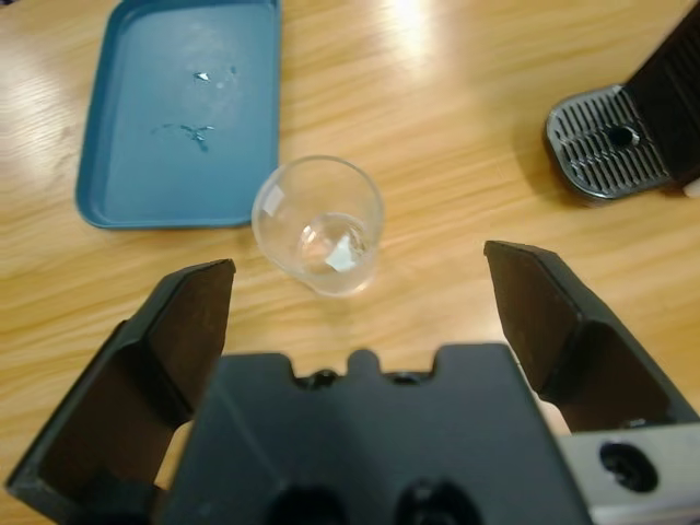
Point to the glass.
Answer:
[317, 223]

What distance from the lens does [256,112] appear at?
0.916ft

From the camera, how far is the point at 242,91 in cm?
28.4

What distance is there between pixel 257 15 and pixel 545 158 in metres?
0.286

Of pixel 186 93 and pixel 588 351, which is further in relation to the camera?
pixel 186 93

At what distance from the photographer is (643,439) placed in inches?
1.88

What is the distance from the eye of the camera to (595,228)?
0.249 m

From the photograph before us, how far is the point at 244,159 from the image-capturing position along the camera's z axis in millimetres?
273

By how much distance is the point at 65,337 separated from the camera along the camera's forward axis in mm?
258

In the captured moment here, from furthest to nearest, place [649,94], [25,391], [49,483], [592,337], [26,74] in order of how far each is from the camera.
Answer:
[26,74] → [25,391] → [649,94] → [592,337] → [49,483]

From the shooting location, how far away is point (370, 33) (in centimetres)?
29.0

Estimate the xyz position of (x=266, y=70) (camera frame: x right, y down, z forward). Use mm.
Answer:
(-80, -188, 286)

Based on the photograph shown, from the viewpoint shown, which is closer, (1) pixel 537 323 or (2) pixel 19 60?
(1) pixel 537 323

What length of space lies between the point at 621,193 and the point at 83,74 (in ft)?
1.547

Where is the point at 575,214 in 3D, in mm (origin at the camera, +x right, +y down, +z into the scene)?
(170, -53, 251)

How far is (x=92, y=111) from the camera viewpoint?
0.278 metres

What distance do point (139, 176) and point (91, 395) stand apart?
27.7 centimetres

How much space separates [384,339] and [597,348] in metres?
0.177
